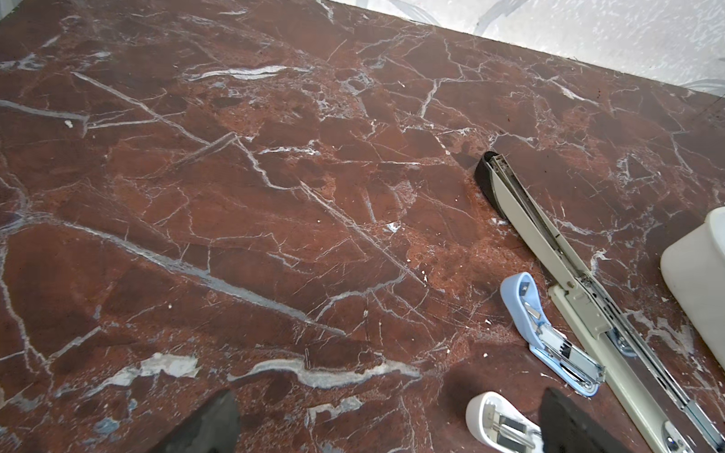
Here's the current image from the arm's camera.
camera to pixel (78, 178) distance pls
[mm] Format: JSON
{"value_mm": 251}
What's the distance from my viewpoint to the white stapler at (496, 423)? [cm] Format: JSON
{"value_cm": 17.8}
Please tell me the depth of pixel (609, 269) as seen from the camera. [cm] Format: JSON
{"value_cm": 29.2}
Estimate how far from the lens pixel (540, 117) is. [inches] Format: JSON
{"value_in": 16.0}
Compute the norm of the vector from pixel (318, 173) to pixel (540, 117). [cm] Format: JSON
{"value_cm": 32.3}
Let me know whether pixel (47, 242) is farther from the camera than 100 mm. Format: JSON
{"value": true}
